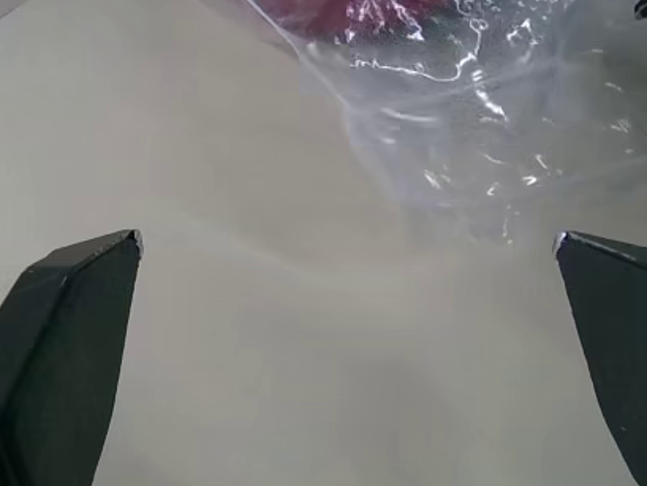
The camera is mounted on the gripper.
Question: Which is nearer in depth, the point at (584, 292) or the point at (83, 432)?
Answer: the point at (83, 432)

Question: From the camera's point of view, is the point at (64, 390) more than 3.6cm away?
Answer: yes

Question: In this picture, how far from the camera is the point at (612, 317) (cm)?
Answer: 8.8cm

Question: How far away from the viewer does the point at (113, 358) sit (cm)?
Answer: 8.8cm

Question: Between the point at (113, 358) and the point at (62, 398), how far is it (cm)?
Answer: 1.9cm

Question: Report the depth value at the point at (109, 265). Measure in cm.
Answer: 8.7cm

